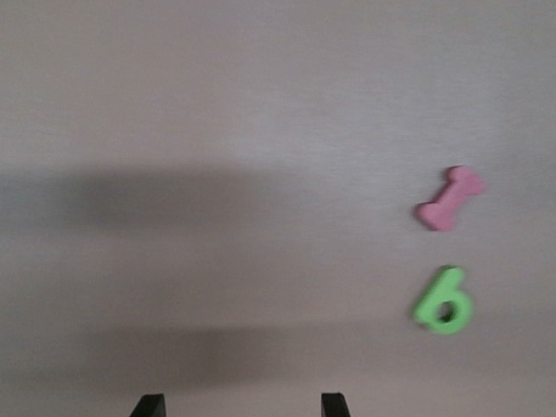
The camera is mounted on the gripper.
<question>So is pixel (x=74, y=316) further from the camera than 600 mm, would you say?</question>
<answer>nope</answer>
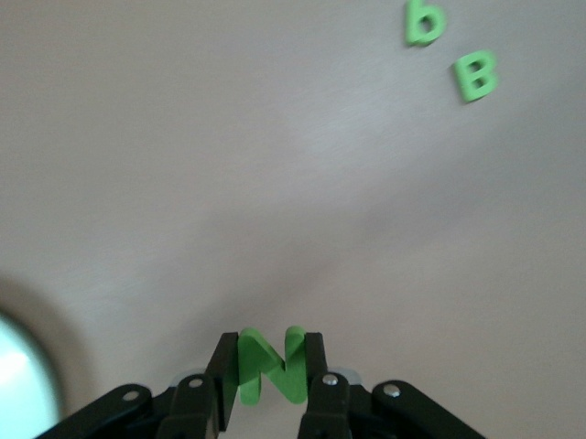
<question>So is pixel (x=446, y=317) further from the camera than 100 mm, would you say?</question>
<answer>yep</answer>
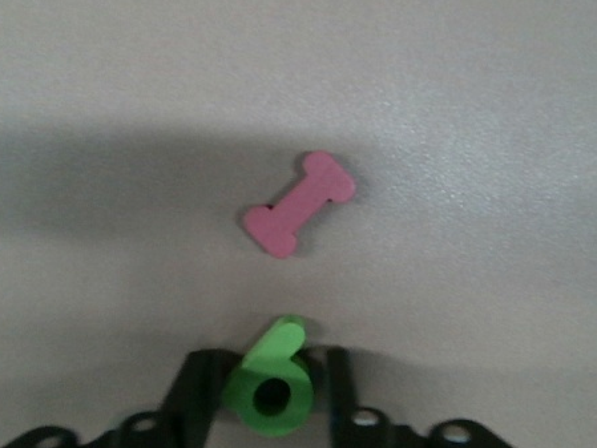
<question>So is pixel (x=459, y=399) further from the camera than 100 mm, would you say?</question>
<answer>yep</answer>
